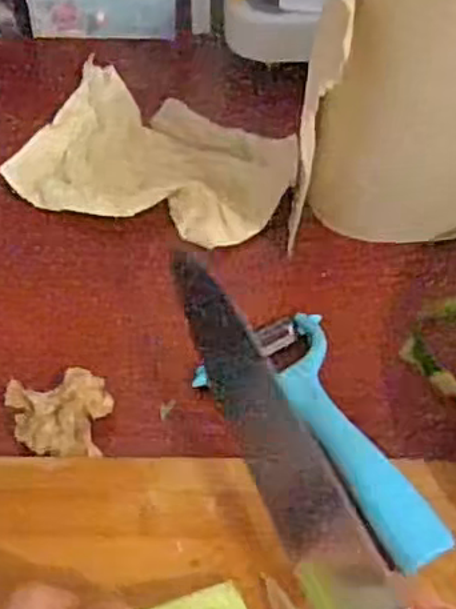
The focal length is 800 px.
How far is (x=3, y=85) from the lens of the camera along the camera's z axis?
51.5 cm

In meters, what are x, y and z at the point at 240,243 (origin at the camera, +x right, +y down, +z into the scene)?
(0.006, -0.034, 0.450)

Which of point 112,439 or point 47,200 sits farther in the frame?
point 47,200

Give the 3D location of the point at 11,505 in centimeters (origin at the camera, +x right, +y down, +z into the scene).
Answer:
(-10.0, 9.3, 35.6)

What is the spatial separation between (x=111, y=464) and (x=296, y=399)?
92 millimetres

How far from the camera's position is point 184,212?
0.451 m

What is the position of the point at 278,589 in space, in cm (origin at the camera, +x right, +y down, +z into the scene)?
(2.0, 12.0, 33.5)

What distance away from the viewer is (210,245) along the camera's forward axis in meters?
0.443

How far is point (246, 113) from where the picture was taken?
1.842ft

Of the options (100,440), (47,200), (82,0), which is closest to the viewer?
(100,440)

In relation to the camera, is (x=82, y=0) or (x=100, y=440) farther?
(x=82, y=0)

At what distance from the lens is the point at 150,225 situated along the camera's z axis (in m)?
0.448

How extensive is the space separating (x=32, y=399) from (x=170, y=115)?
8.23 inches

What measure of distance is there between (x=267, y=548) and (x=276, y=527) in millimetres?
10

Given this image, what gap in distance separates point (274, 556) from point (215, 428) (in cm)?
6.6

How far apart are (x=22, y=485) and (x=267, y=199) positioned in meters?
0.212

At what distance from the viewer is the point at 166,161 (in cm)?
47.1

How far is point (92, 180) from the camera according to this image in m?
0.462

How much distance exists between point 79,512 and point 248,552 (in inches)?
3.10

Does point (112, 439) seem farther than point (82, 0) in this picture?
No

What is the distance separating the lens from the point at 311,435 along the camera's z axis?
14.39 inches

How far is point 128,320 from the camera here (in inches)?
16.52

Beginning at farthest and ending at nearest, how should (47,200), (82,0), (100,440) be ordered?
(82,0) > (47,200) > (100,440)
